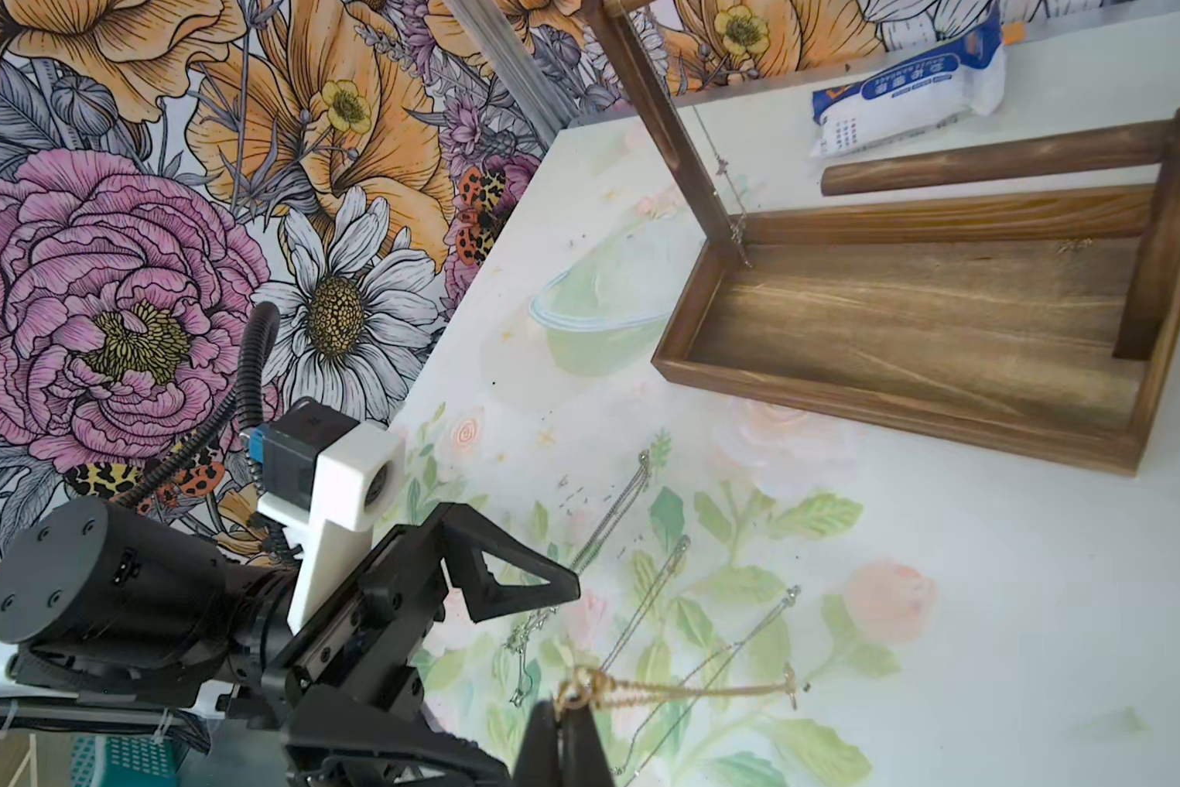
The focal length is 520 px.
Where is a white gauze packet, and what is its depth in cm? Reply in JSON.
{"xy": [945, 84], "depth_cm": 40.7}
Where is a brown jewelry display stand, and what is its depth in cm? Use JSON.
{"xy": [982, 319], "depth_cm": 35.0}
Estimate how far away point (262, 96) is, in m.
0.62
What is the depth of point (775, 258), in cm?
47.2
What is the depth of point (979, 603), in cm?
29.5
